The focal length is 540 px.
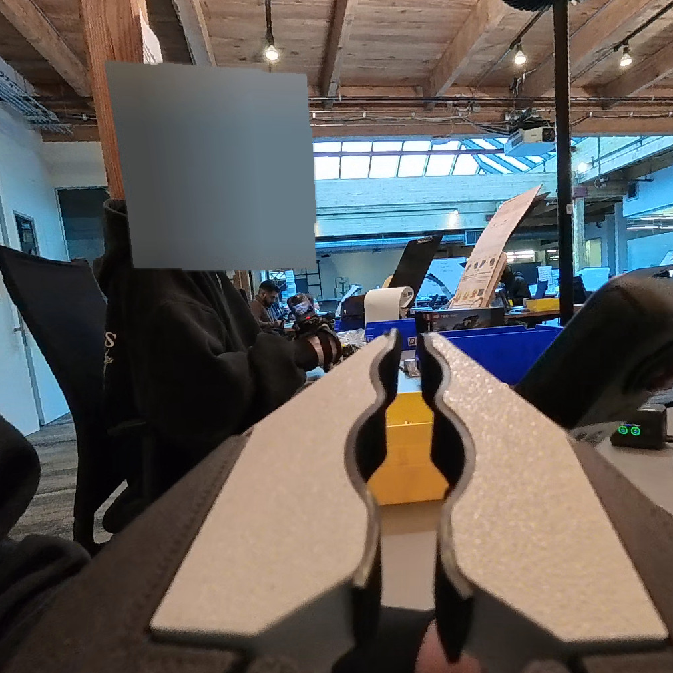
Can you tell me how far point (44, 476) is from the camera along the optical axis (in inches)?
142.54

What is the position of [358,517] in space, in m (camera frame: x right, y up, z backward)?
(0.004, -0.027, -0.077)

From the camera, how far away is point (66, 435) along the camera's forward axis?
4767mm

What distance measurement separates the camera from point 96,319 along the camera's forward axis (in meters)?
1.362

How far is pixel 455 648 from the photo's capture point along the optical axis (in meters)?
0.073

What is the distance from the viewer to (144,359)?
106.5cm

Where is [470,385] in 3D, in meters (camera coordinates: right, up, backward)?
(0.028, -0.011, -0.105)

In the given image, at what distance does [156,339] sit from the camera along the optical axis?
1055 mm

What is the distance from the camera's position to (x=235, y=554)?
0.073 m

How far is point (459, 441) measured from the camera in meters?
0.094

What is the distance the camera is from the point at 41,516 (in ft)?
9.342

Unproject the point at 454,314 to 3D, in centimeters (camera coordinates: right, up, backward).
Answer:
(33.2, 4.6, -142.3)
